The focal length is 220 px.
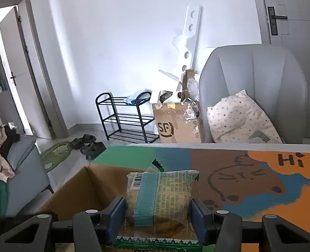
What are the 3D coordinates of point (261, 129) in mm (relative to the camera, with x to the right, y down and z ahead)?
(430, 6, 839)

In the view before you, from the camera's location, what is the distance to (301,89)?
2.408 feet

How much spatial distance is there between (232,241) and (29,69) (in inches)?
120.81

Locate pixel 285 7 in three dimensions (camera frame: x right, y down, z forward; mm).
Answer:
(972, -933, 1322)

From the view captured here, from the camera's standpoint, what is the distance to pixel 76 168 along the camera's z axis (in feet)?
6.669

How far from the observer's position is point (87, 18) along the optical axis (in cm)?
214.9

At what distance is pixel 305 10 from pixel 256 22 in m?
0.428

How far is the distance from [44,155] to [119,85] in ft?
3.867

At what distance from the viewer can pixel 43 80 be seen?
8.313 ft

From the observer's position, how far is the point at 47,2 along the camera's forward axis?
2267 mm

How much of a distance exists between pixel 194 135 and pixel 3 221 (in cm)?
175.9

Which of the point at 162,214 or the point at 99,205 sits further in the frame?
the point at 99,205

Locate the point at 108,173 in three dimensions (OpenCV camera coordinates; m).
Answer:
(-0.060, 0.060, 0.282)

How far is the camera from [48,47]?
2.465m

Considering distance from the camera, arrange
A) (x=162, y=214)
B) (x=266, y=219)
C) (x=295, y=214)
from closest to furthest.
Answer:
1. (x=266, y=219)
2. (x=162, y=214)
3. (x=295, y=214)

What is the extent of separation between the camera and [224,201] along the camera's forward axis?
1.037ft

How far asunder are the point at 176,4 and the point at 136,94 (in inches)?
34.59

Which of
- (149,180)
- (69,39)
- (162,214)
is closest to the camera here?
(162,214)

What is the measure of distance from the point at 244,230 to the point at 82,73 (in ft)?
8.699

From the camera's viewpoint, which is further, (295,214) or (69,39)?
(69,39)

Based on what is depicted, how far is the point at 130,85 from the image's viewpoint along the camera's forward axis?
225.3cm

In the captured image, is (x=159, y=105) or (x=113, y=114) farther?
(x=113, y=114)

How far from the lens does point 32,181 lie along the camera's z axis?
4.743ft
